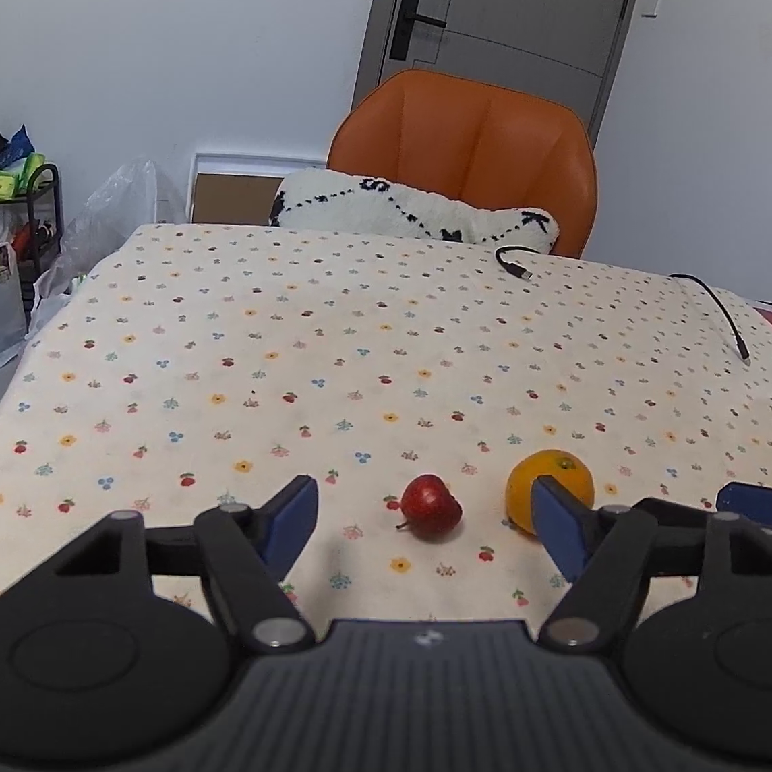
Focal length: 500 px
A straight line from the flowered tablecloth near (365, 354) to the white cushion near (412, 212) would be 0.55 m long.
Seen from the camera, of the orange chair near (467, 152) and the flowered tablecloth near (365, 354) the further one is the orange chair.
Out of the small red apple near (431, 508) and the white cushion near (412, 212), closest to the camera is the small red apple.
